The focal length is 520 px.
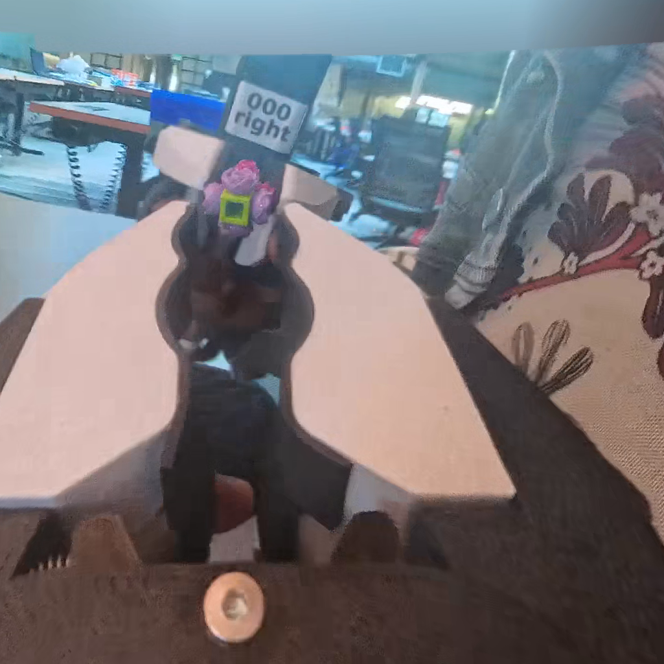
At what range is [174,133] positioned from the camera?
160 mm

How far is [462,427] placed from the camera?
7.8cm

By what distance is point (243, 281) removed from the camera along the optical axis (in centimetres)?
17.0

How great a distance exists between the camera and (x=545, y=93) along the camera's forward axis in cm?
26.5

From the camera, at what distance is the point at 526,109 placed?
0.28 m

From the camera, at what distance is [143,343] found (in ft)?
0.27

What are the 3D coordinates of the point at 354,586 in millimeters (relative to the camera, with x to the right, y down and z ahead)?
(1, 23, 57)

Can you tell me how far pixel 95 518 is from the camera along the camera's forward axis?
60 mm

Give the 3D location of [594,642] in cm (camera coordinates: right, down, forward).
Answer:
(2.3, 2.8, 6.1)

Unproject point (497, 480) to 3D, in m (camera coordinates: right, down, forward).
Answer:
(0.019, 0.017, 0.073)

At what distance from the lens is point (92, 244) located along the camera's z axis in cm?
58.5

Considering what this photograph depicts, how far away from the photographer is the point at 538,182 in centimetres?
25.6
